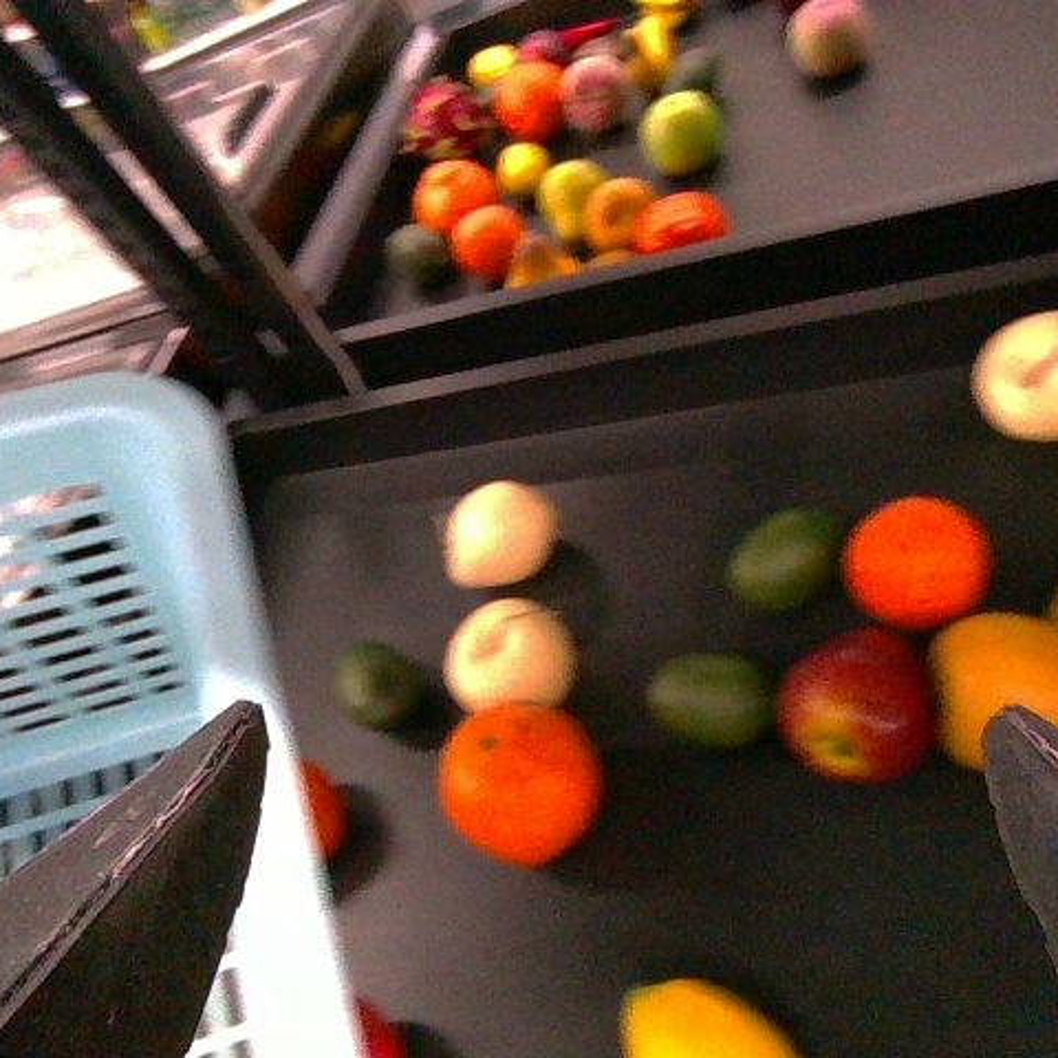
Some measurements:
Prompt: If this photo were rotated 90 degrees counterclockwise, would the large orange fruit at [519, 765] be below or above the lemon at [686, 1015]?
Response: below

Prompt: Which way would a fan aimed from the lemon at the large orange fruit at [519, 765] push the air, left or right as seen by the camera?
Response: left

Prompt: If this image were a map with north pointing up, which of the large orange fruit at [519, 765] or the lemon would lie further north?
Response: the large orange fruit

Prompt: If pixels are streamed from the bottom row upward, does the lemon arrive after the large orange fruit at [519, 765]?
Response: no

